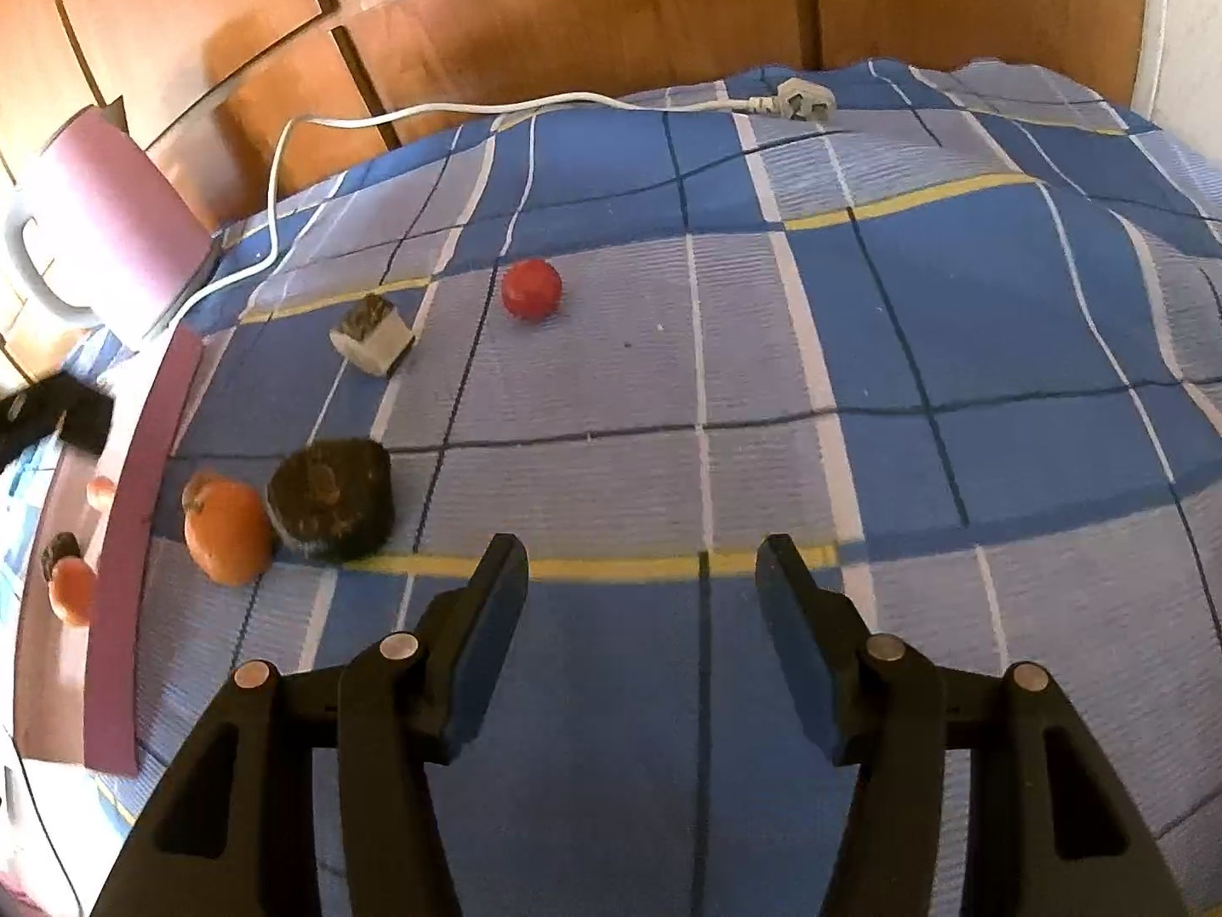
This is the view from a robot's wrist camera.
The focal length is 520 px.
<question>If the small red round fruit near column 531, row 289 stays put, which way does the orange round fruit near column 225, row 530 go to reach it, right or left?</question>
<answer>right</answer>
<question>Taking the small red round fruit near column 531, row 289 as reference, does the dark brown squat fruit near column 334, row 501 lie to the right or left of it in the picture?</question>
<answer>left</answer>
<question>Using the small red round fruit near column 531, row 289 as the anchor, which vertical direction in the image is the orange round fruit near column 225, row 530? Answer up or down.</question>
<answer>down</answer>
<question>In terms of width, is the small red round fruit near column 531, row 289 larger than 0.52 in?</question>
<answer>yes</answer>
<question>To place the dark brown squat fruit near column 334, row 501 at the small red round fruit near column 531, row 289, would a person move it down or up in the picture?</question>
<answer>up</answer>
